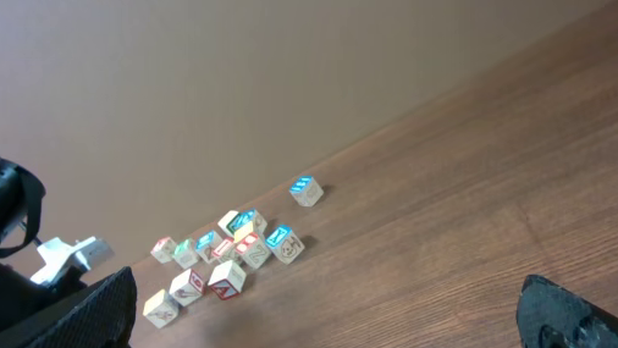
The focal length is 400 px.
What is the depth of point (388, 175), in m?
0.502
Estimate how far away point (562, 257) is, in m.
0.278
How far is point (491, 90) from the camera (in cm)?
52.7
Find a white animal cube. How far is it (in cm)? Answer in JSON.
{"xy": [161, 307], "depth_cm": 50.5}
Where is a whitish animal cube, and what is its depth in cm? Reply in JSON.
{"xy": [186, 290], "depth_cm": 51.3}
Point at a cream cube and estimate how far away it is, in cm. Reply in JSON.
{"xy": [304, 189], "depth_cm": 54.5}
